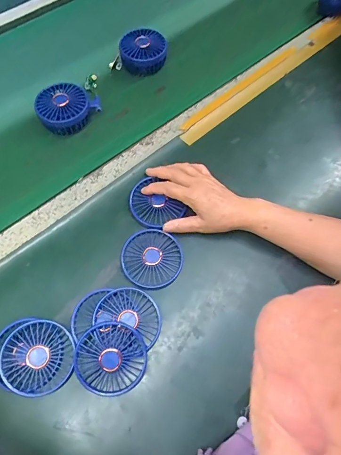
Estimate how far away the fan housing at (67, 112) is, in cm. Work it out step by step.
Endpoints: (34, 108), (101, 108)
True span ~ 11.6 cm
Apparent span = 101 - 34 = 67 px
Focal length ~ 340 px
Depth = focal length * true span / apparent span = 340 * 11.6 / 67 = 58.9 cm
